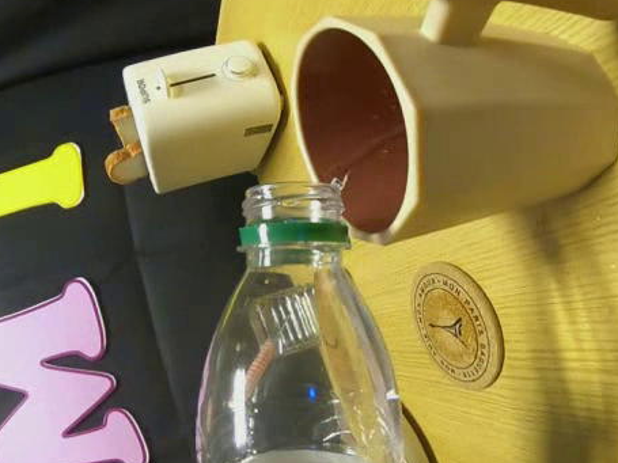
Which one is less deep in the scene, the beige cup near column 461, row 125 or the small cream toaster near column 200, row 114?
Answer: the beige cup
What distance separates pixel column 186, row 154 from the camera? Roughly is fine.
Answer: 453 mm
Estimate how far from the lens the round wooden coaster near column 458, row 325 is. Roughly is fine.
Answer: 270 mm
Depth of pixel column 541, row 163 from the viewer? Roughly is fine.
Answer: 124 mm
depth of pixel column 552, row 169
Roughly is fine.
Answer: 129 mm
